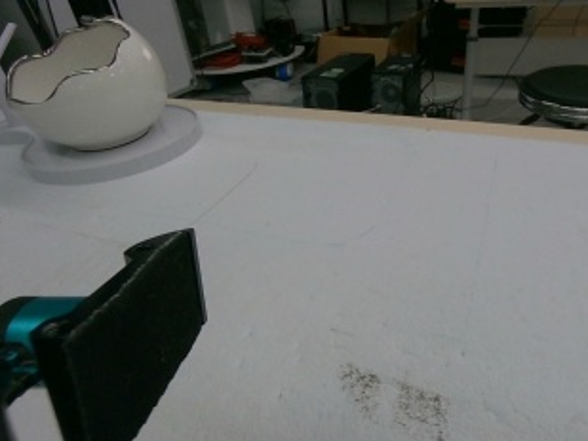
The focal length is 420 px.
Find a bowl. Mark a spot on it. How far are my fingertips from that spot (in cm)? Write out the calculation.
Where the fingertips would meet: at (386, 251), depth ≈ 11.2 cm
Bowl: at (86, 90), depth ≈ 33.5 cm
Forward = object depth - fingertip depth = 33.5 - 11.2 = 22.3 cm
Right of the fingertips ≈ -22.7 cm
Down from the fingertips ≈ -11.9 cm
Total distance = √(forward² + right² + down²) = √(22.3² + (-22.7)² + (-11.9)²) = 34.0 cm
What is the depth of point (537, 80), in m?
1.12
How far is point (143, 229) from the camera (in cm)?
30.0
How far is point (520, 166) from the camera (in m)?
0.34
